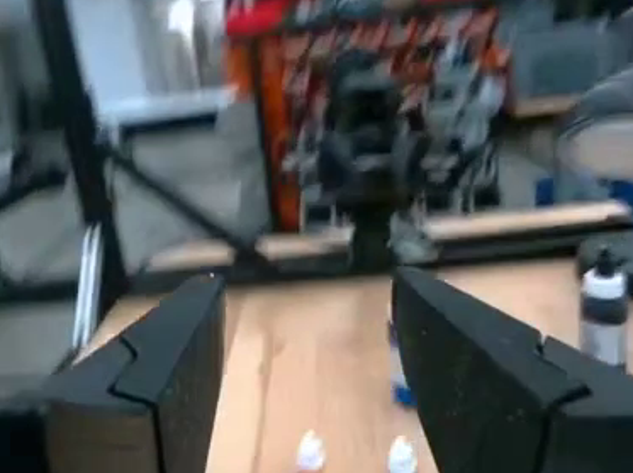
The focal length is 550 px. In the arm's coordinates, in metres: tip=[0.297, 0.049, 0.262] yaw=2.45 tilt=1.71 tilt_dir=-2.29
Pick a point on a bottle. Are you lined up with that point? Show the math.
Bottle: pixel (603, 311)
Spot straight below the gripper: below the picture
Gap right in the picture ~ 0.243 m
Gap up in the picture ~ 0.314 m
Picture right, in the arm's axes = (cos(yaw), sin(yaw)) = (cos(2.45), sin(2.45)) = (-0.770, 0.638)
Picture up, in the arm's axes = (-sin(yaw), cos(yaw)) = (-0.638, -0.770)
Move = gap right * picture right + gap up * picture up = 0.243 * (-0.770, 0.638) + 0.314 * (-0.638, -0.770) = (-0.387, -0.087) m
Goal = tip + move = (0.297, 0.049) + (-0.387, -0.087) = (-0.090, -0.038) m
Distance to move = sqrt((-0.387)**2 + (-0.087)**2) = 0.397 m
Lined up (within 0.02 m)? 0.397 >= 0.02, so no
